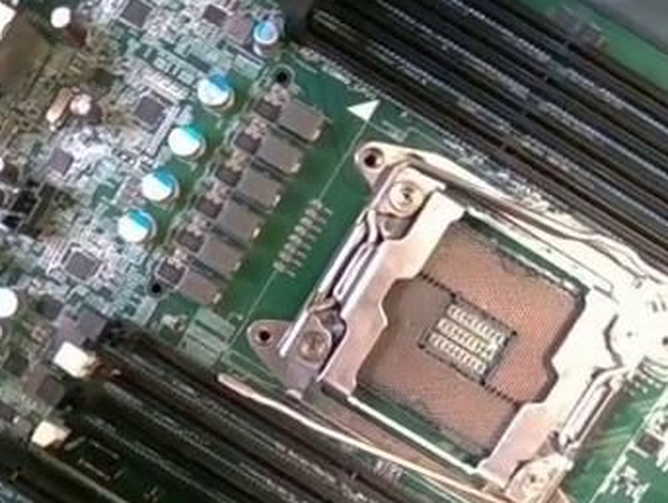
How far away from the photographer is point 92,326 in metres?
0.187

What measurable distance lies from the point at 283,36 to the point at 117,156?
0.180 feet

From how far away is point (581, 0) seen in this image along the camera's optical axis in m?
0.216

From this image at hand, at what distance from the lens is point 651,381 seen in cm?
21.3

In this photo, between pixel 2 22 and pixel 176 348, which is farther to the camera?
pixel 176 348

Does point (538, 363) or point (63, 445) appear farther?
point (538, 363)

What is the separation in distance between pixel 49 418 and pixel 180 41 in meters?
0.109

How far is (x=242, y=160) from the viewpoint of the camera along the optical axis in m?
0.209

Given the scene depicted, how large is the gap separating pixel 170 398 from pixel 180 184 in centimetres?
5.8

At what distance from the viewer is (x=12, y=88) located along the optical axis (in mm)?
205

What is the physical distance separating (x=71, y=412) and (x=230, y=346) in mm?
47

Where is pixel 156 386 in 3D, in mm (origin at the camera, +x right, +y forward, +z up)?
(-48, 203, -37)

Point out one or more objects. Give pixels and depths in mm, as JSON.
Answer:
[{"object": "silver processor socket", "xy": [468, 344], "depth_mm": 210}]

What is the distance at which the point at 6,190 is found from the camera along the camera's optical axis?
0.674ft

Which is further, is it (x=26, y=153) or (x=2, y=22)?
(x=26, y=153)

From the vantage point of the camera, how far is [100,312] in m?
0.193

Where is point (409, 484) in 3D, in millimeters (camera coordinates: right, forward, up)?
(21, 209, -64)

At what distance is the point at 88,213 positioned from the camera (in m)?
0.208
